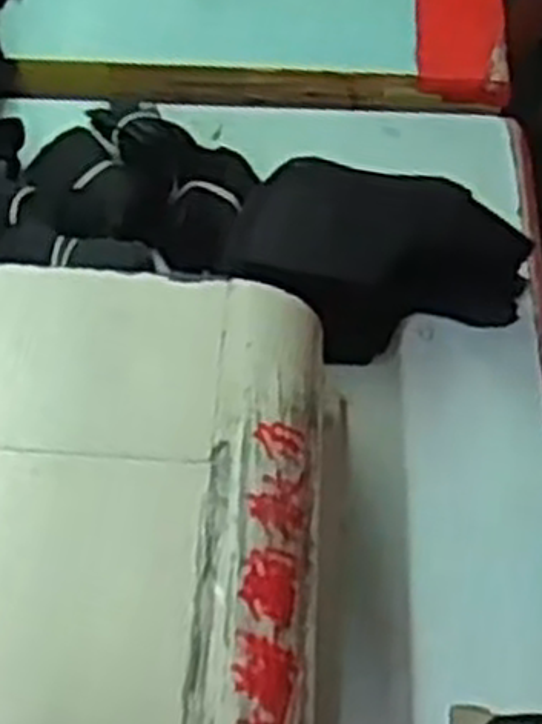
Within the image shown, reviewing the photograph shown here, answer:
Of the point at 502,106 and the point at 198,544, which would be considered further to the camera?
the point at 502,106

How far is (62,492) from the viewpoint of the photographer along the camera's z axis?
47.7cm

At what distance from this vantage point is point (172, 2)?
829 mm

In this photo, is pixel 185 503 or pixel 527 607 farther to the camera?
pixel 527 607

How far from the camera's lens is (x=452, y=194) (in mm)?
626

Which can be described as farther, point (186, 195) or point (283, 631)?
point (186, 195)

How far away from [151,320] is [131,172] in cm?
19.0

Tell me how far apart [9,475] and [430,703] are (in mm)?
243

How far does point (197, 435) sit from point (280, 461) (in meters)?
0.04

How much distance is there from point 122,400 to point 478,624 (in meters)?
0.23

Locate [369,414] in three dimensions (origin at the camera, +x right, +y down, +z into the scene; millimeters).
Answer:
(53, 27, 653)

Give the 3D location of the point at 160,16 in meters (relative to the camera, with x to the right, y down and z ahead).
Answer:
(-0.082, -0.256, 0.831)

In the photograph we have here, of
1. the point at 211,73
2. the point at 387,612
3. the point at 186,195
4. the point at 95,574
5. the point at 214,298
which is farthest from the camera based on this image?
the point at 211,73

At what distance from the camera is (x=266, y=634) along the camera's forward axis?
0.46 metres

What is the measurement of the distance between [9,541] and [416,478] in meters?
0.25

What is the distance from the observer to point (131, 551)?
1.541 ft

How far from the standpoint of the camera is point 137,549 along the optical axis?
0.47 m

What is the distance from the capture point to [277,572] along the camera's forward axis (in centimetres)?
47.3

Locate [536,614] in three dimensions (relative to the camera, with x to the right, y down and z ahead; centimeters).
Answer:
(13.1, 12.2, 61.4)

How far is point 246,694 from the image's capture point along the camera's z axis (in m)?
0.45

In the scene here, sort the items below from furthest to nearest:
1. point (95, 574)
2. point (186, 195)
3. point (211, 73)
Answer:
1. point (211, 73)
2. point (186, 195)
3. point (95, 574)

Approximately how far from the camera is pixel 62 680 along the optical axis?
44.6 centimetres

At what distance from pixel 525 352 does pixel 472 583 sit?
0.451 feet
